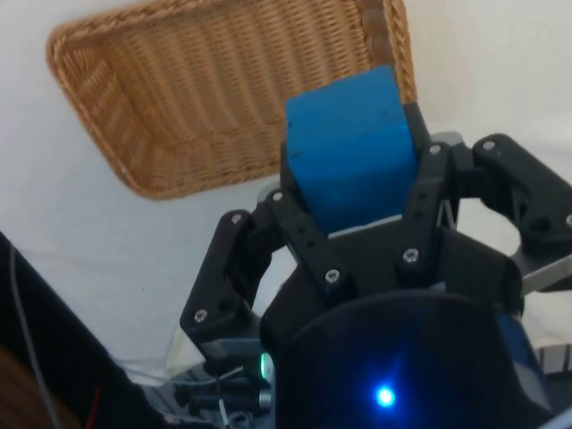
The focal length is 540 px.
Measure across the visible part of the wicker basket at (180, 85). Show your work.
Physical span ≈ 29.7 cm
Edge pixels: (81, 119), (409, 40)
Span in the image = √((409 − 81)² + (119 − 40)²) = 337 px
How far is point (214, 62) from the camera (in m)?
0.516
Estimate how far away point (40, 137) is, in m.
0.591
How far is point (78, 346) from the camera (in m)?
1.108
